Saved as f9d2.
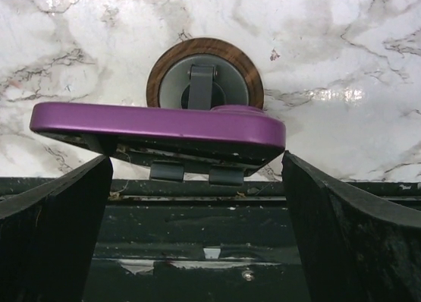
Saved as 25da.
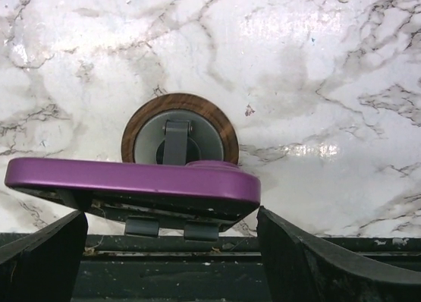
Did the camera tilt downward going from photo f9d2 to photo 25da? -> no
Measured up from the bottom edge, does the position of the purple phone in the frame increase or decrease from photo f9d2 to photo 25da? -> decrease
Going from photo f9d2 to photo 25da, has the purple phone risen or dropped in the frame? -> dropped
